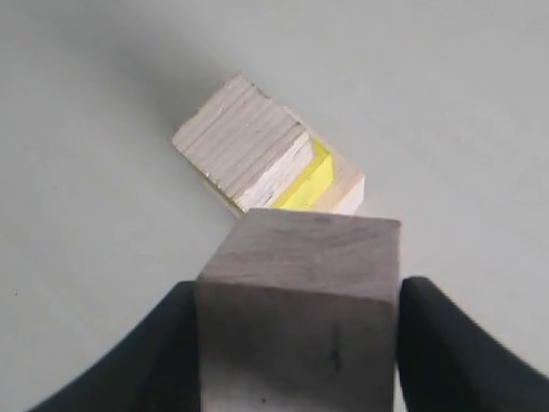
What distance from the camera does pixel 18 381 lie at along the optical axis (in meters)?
0.458

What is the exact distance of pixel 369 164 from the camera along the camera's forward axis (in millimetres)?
449

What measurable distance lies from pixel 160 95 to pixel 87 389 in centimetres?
43.6

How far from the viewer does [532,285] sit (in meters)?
0.410

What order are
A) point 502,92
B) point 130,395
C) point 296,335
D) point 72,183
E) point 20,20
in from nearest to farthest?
point 130,395 → point 296,335 → point 502,92 → point 72,183 → point 20,20

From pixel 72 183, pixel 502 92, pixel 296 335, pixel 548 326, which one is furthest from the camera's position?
pixel 72 183

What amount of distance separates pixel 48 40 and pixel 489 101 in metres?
0.404

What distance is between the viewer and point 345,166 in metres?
0.370

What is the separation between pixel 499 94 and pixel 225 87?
27.6cm

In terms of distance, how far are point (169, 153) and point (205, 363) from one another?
1.261 feet

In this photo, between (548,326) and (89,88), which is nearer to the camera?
(548,326)

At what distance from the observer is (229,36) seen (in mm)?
494

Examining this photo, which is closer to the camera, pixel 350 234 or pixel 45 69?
pixel 350 234

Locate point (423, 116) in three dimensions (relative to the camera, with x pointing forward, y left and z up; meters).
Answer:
(0.450, -0.125, 0.075)

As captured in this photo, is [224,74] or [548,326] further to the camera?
[224,74]

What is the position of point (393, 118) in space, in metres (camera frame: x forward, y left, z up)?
(0.454, -0.100, 0.073)

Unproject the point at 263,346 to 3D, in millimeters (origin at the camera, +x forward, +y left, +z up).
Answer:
(104, 2, -26)

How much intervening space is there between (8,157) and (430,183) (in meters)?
0.368

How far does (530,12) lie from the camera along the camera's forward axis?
1.496ft

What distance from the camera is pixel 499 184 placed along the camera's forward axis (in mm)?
430

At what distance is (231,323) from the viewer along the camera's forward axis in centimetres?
10.4

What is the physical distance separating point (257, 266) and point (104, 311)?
1.255 feet

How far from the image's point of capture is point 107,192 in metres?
0.479
